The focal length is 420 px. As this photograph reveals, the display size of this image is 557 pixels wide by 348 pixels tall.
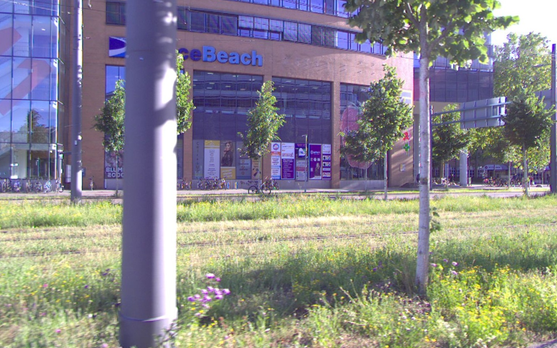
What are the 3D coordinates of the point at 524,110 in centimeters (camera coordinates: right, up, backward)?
(1419, 360, -2590)

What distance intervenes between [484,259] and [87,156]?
109 feet

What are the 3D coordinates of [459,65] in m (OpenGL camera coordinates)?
(1.91, 1.12, -4.67)

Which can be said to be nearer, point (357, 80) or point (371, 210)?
point (371, 210)

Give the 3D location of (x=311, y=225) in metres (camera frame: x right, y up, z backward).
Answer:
(0.90, -1.42, -12.15)

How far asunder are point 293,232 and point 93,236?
4.77 meters

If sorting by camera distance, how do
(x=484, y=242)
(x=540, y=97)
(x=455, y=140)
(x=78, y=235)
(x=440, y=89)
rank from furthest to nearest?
(x=440, y=89), (x=455, y=140), (x=540, y=97), (x=78, y=235), (x=484, y=242)

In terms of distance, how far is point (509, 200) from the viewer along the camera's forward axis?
21.1 m

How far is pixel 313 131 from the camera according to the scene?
139 feet

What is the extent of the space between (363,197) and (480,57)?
14.7 m

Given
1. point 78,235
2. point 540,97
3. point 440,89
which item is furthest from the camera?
point 440,89

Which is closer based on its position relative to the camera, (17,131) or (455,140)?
(17,131)

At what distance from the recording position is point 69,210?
12733 millimetres

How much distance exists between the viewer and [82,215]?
38.7ft

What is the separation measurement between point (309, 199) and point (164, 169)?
43.1ft

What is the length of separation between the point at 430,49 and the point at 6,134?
114 ft

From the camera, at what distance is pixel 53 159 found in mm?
29866

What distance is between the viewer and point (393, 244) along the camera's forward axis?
25.6 ft

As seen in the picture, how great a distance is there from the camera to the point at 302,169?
4166 cm

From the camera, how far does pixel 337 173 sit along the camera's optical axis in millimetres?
43209

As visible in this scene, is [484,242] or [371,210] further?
[371,210]

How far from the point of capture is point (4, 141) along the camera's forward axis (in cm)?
3052

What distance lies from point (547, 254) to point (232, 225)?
7.14 metres
